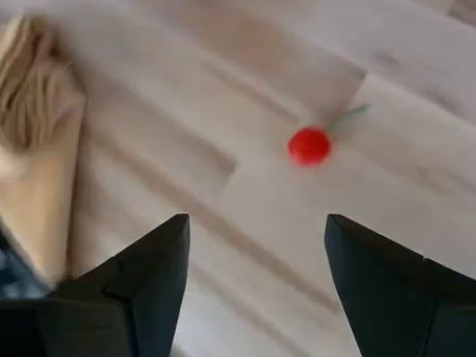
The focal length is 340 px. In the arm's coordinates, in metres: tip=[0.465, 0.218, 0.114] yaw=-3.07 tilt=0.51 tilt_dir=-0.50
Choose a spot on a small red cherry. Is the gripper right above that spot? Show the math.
Small red cherry: pixel (309, 144)
Spot straight below the gripper: (330, 188)
Offset right in the picture: about -0.010 m
Offset up in the picture: about 0.028 m
Picture right, in the arm's axes = (cos(yaw), sin(yaw)) = (cos(-3.07), sin(-3.07)) = (-0.997, -0.072)
Picture up, in the arm's axes = (-sin(yaw), cos(yaw)) = (0.072, -0.997)
Move = offset right * picture right + offset up * picture up = -0.010 * (-0.997, -0.072) + 0.028 * (0.072, -0.997) = (0.012, -0.027) m
Goal = tip + move = (0.465, 0.218) + (0.012, -0.027) = (0.477, 0.191) m
Length of the move = sqrt(0.012^2 + (-0.027)^2) = 0.030 m
Lined up (within 0.02 m)? 0.030 >= 0.02, so no
